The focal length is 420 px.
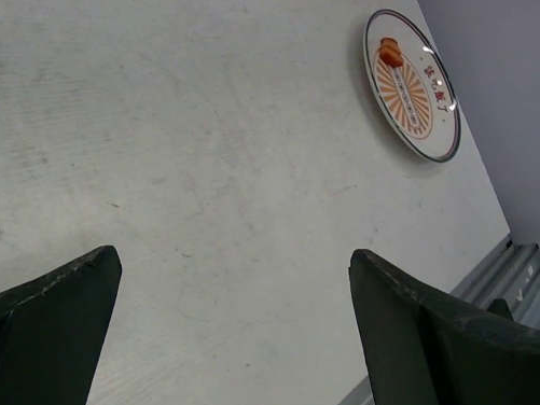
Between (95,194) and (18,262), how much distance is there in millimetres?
58

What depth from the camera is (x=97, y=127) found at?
26.2 centimetres

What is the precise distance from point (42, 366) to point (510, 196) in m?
0.757

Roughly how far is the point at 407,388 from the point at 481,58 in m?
0.706

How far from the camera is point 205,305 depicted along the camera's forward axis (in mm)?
280

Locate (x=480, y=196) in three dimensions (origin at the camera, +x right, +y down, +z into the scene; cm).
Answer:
(30.3, -0.8, 62.4)

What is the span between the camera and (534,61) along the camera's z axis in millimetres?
636

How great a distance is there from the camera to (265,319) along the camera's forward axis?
1.017ft

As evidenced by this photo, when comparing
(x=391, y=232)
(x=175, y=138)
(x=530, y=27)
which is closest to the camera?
(x=175, y=138)

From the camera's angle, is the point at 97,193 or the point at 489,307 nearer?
the point at 97,193

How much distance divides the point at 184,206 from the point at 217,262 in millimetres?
45

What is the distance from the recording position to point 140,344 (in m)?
0.244

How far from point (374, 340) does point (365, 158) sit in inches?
13.86

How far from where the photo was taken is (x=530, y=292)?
651 millimetres

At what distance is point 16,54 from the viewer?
0.240m

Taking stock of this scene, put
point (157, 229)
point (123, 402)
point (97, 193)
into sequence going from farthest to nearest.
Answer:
point (157, 229)
point (97, 193)
point (123, 402)

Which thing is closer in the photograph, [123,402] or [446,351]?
[446,351]

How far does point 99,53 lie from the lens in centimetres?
27.7

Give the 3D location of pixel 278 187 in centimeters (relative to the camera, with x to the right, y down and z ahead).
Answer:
(0.7, -1.2, 35.6)

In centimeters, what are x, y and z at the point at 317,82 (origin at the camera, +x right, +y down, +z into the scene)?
(4.8, -12.2, 43.3)

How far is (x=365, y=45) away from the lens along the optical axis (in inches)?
18.38

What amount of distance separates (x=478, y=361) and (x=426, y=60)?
1.944ft

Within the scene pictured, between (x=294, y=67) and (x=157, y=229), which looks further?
(x=294, y=67)
